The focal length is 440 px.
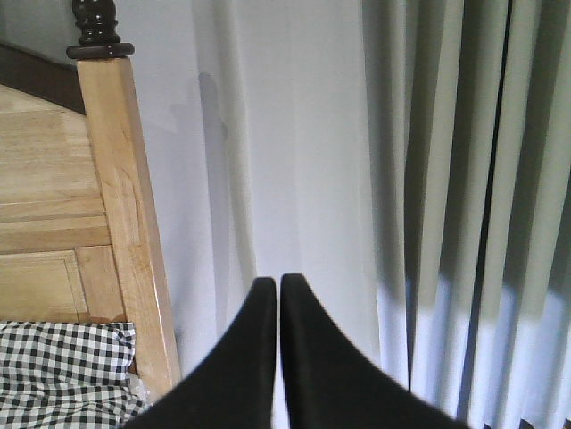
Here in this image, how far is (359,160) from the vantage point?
0.80 meters

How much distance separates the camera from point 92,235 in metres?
0.73

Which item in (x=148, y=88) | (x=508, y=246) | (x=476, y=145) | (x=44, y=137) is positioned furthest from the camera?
(x=508, y=246)

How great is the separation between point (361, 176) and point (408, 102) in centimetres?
18.7

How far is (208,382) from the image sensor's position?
7.1 cm

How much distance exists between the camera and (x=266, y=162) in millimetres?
783

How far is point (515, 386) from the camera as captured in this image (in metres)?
1.08

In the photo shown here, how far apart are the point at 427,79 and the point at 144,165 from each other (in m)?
0.55

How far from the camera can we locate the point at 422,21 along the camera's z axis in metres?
0.84

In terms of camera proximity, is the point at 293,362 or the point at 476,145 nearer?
the point at 293,362

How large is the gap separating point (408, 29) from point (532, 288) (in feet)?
2.05

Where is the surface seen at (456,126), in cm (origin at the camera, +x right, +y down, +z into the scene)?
(36.8, -14.2, 91.4)

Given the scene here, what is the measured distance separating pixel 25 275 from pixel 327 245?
53.3cm

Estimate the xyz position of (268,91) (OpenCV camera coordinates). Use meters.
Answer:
(-0.015, -0.180, 0.765)

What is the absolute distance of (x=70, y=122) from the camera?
0.68 m

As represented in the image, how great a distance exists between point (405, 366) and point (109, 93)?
861 millimetres

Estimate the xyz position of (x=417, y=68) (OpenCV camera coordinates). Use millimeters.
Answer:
(274, -247, 865)

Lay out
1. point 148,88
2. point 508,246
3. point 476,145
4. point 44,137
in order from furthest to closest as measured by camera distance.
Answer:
point 508,246 → point 476,145 → point 148,88 → point 44,137

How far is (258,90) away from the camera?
2.469 feet

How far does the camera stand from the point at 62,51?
0.78 meters

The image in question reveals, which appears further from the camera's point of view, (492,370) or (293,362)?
(492,370)

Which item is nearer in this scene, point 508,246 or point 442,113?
point 442,113

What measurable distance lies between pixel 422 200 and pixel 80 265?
664mm
